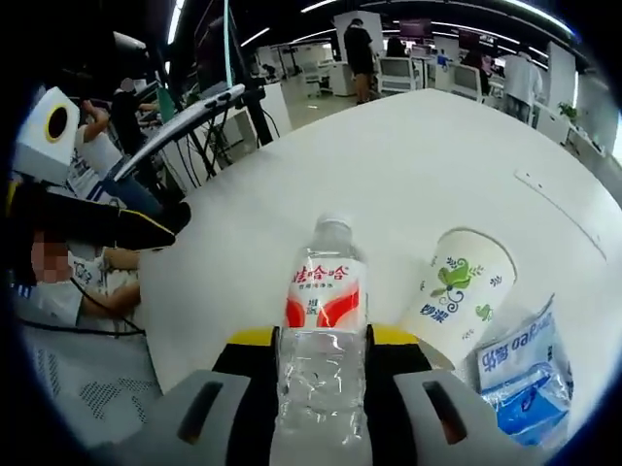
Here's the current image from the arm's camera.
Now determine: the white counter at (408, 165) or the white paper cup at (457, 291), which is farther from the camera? the white counter
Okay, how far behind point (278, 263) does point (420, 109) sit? 9.7 in
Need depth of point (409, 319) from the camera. 4.1 in
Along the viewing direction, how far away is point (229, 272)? 8.1 in
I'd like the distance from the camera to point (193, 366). 5.5 in
